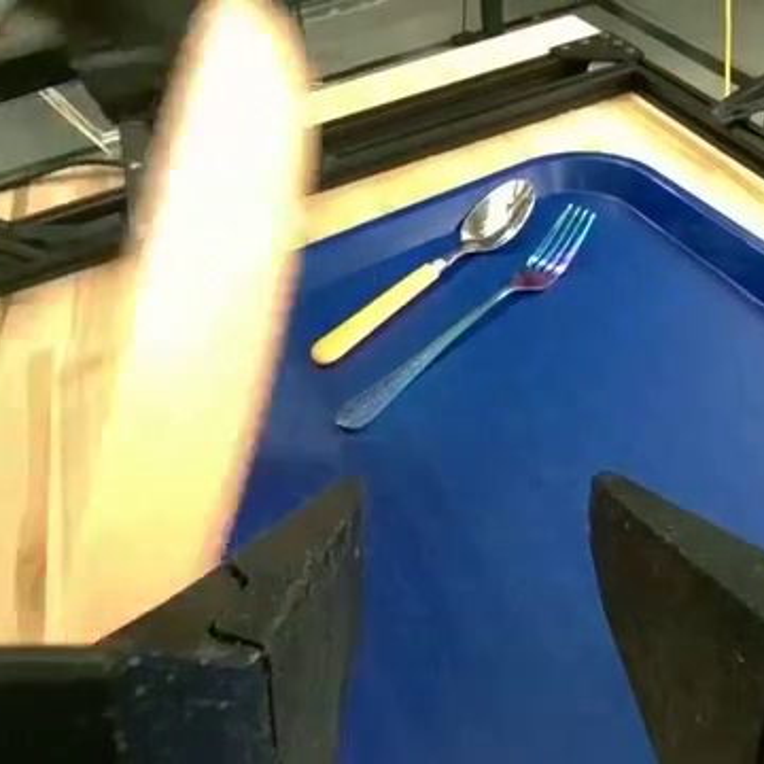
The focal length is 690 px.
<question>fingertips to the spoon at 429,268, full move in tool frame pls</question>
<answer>0.6cm left / 3.2cm down / 34.5cm forward.</answer>
